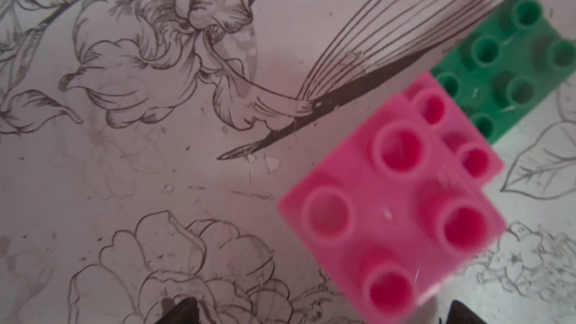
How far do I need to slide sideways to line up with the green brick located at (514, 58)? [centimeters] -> right by 6.2 centimeters
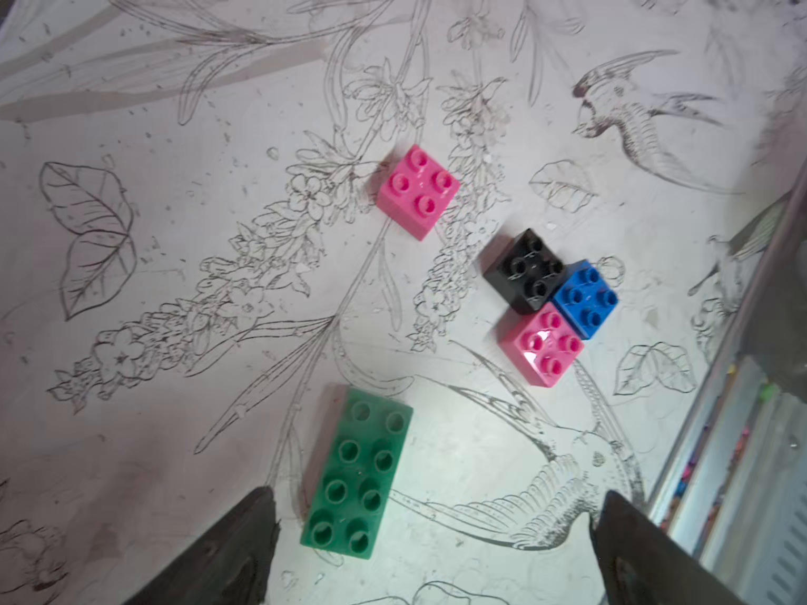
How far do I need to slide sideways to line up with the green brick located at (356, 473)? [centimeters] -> left by 3.7 centimeters
